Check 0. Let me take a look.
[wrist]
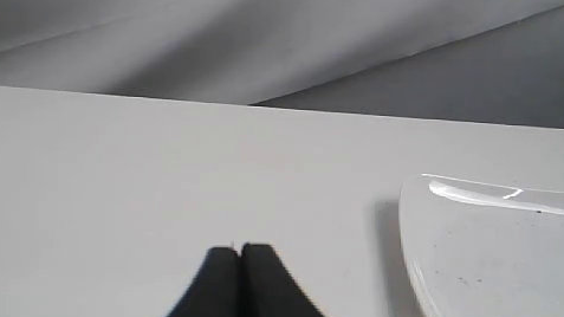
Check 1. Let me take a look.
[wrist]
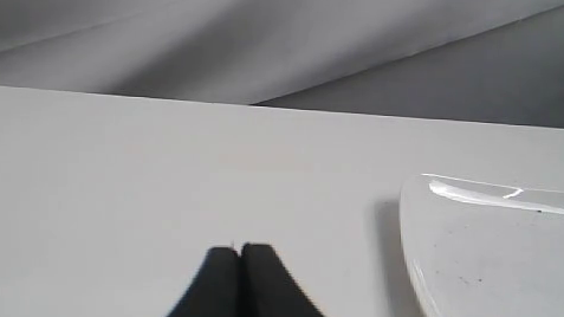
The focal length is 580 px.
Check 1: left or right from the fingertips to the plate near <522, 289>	Right.
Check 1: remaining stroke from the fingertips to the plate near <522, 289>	24.1 cm.
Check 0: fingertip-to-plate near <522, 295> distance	34.0 cm.
